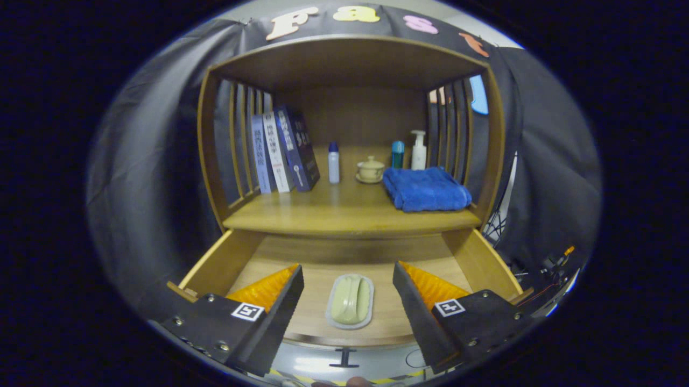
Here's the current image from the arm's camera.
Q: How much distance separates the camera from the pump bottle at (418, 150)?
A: From the viewpoint of this photo, the pump bottle at (418, 150) is 48.5 centimeters away.
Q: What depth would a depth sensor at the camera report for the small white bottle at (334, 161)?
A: Relative to the camera, the small white bottle at (334, 161) sits at a depth of 48.9 centimeters.
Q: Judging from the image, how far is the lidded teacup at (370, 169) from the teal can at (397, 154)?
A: The straight-line distance between the lidded teacup at (370, 169) and the teal can at (397, 154) is 9.8 centimeters.
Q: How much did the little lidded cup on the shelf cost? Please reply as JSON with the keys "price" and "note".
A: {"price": null, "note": "The photo doesn't show what the cup cost."}
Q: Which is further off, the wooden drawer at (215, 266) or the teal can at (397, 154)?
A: Between the wooden drawer at (215, 266) and the teal can at (397, 154), the more distant from the lens is the teal can.
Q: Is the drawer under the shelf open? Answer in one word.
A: Yes
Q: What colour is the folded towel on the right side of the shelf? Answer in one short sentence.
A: The folded towel is blue.
